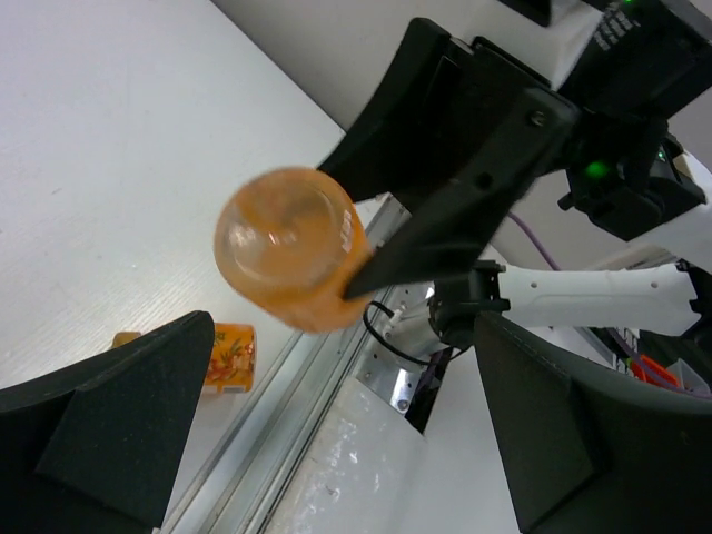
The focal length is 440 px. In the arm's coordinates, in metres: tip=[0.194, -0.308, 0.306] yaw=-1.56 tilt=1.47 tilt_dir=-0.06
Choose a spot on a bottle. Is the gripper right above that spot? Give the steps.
Bottle: at (290, 236)
Spot straight below the gripper: (151, 454)
Offset right in the picture ≈ -0.009 m (measured parallel to the ground, though from here the point appears right of the landing spot)
Offset up in the picture ≈ 0.050 m
Picture right, in the arm's axes = (cos(yaw), sin(yaw)) = (cos(-1.56), sin(-1.56)) = (0.011, -1.000)
Picture up, in the arm's axes = (-sin(yaw), cos(yaw)) = (1.000, 0.011)
Move = offset right * picture right + offset up * picture up = -0.009 * (0.011, -1.000) + 0.050 * (1.000, 0.011) = (0.050, 0.010) m
Goal = tip + move = (0.194, -0.308) + (0.050, 0.010) = (0.244, -0.298) m
Distance to move = sqrt(0.050^2 + 0.010^2) = 0.051 m
Lined up (within 0.02 m)? 0.051 >= 0.02, so no
